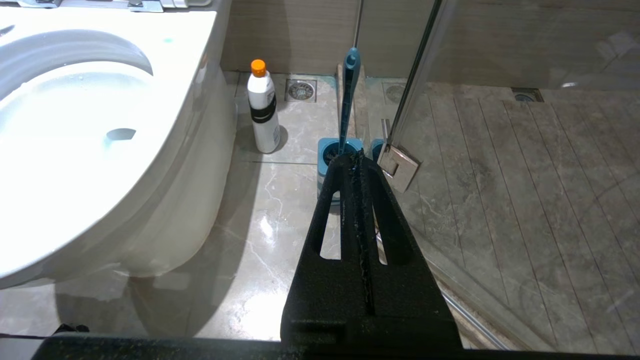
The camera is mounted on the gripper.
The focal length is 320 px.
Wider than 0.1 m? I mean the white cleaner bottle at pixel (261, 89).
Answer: no
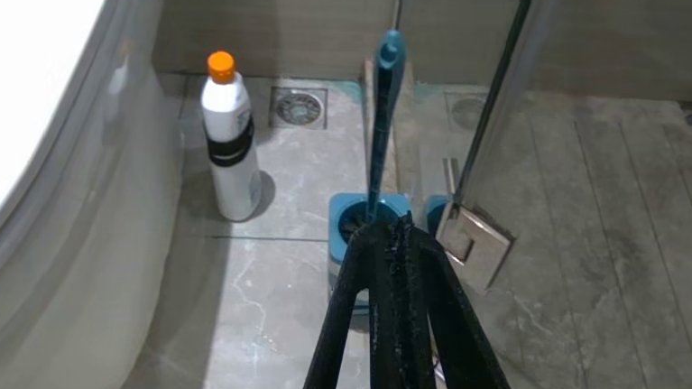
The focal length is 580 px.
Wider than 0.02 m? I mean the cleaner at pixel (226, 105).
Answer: yes
